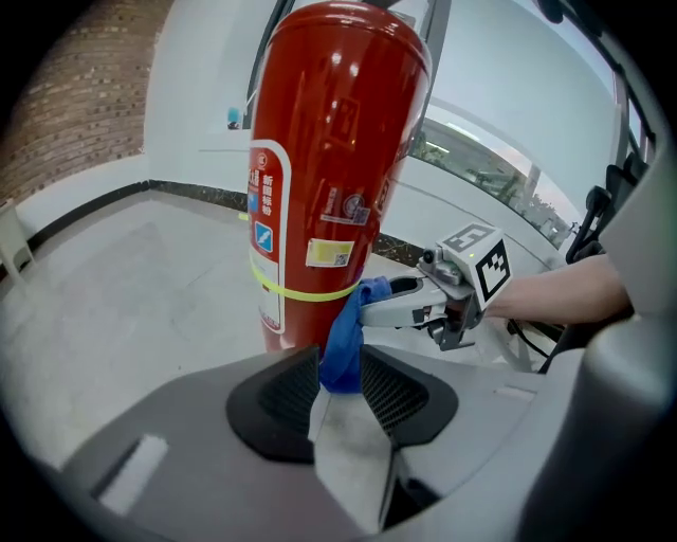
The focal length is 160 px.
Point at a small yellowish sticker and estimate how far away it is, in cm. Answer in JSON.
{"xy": [330, 254], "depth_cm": 11.5}
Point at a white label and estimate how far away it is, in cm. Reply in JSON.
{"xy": [267, 229], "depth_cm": 10.7}
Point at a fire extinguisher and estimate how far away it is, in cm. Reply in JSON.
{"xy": [340, 139], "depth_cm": 7.2}
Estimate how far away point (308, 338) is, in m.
0.16
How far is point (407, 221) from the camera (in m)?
0.56
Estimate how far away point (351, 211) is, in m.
0.10
